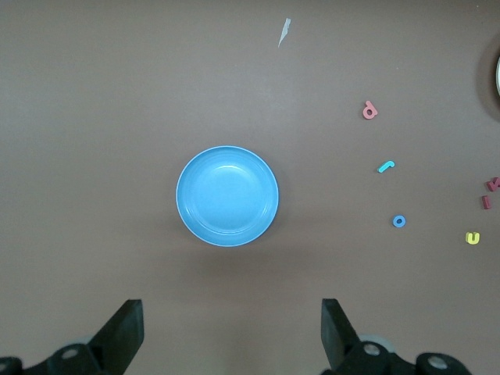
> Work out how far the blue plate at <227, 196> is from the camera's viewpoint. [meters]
Maybe 0.605m.
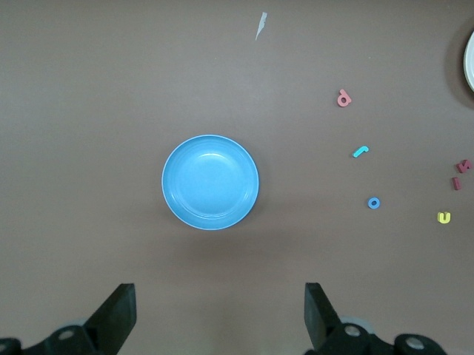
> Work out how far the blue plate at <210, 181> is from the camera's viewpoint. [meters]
Maybe 0.606m.
